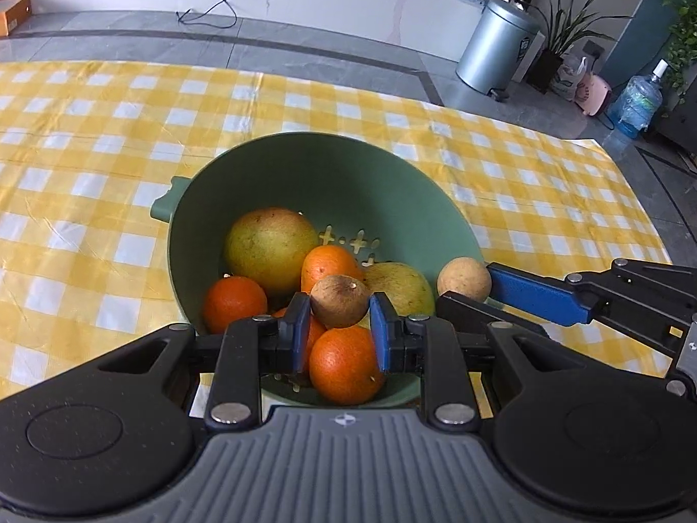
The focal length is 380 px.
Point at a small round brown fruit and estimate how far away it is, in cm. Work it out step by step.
Position in the image: (340, 301)
Endpoints: (339, 274), (342, 328)
Apparent size = sqrt((342 - 339)**2 + (328 - 274)**2) = 54 px
Real size ~ 2.1 cm
Depth = focal length * real size / apparent size = 380 * 2.1 / 54 = 14.8 cm
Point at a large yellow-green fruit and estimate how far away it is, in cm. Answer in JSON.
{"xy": [271, 248], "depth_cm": 23.6}
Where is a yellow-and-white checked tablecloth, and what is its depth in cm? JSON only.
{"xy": [61, 156], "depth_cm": 29.3}
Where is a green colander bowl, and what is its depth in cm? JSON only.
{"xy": [343, 172], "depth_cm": 29.6}
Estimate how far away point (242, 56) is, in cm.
123.0
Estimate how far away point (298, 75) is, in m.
1.231
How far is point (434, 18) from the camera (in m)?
1.505
